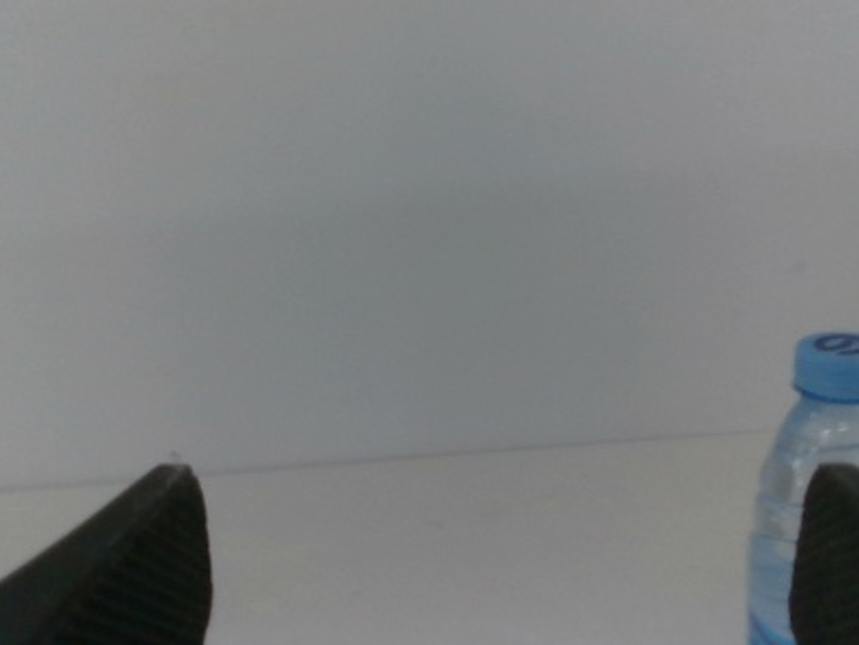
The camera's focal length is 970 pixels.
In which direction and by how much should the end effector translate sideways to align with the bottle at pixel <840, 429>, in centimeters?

13.1 cm right

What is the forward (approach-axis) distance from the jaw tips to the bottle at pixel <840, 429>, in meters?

0.205 m

